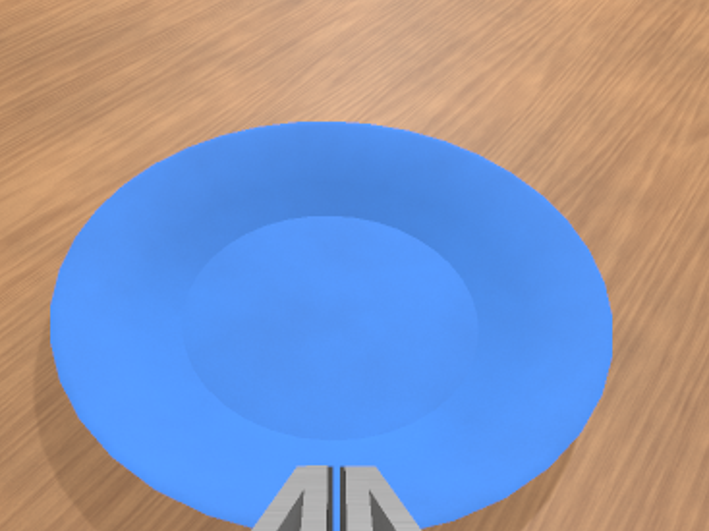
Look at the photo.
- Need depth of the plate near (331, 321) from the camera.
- around 0.257 meters
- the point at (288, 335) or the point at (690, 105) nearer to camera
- the point at (288, 335)
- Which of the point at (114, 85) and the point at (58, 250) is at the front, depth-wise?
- the point at (58, 250)
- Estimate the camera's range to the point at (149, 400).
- around 0.220 meters
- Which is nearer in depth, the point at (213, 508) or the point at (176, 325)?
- the point at (213, 508)
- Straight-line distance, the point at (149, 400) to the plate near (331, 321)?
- around 0.066 meters
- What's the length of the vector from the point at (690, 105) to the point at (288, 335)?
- around 0.237 meters
